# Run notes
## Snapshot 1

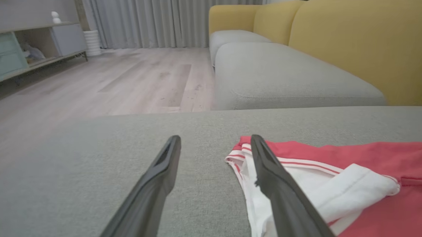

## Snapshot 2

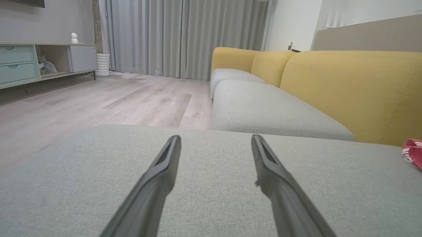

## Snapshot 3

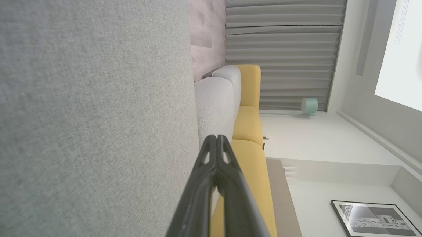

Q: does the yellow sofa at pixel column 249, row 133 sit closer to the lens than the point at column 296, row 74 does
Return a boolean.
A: True
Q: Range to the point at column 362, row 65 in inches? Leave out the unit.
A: 112.9
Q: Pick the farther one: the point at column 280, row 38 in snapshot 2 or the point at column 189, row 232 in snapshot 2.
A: point at column 280, row 38 in snapshot 2
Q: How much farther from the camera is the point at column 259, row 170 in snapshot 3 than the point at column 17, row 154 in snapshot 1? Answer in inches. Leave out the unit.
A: 18.5
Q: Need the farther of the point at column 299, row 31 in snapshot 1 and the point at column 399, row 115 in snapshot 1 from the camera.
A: point at column 299, row 31 in snapshot 1
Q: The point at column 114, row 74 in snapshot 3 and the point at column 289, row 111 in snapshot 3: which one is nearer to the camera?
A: point at column 114, row 74 in snapshot 3
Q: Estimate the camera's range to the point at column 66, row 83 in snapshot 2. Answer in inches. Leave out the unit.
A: 92.5
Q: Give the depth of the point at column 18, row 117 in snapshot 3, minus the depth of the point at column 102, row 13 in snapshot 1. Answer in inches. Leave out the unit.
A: -122.2
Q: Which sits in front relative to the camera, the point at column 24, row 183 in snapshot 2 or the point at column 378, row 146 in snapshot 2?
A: point at column 24, row 183 in snapshot 2
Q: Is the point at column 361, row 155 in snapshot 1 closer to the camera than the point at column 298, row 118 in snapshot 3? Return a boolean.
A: True
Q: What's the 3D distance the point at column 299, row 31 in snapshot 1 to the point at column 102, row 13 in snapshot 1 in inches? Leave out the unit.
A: 133.8
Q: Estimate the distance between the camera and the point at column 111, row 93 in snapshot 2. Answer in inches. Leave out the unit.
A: 83.1
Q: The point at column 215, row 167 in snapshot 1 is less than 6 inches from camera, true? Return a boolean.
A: False
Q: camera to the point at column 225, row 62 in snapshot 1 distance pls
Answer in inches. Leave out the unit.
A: 37.1
